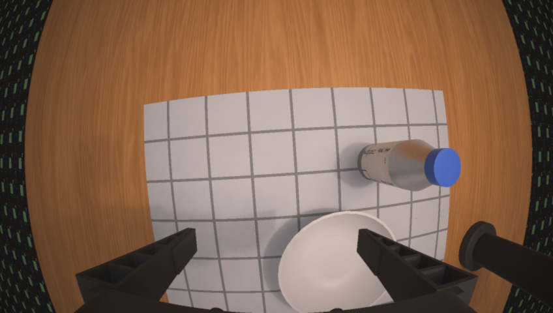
What's the range from the camera to the bowl seen at (330, 265) (cm)?

29.4 cm or so.

Which one is closer to the lens, the spot at pixel (199, 268) or the bottle seen at (409, 164), in this image?

Closer: the bottle seen at (409, 164)

Say the depth of the spot at pixel (518, 154). Measure in cm.

Maybe 30.2 cm.

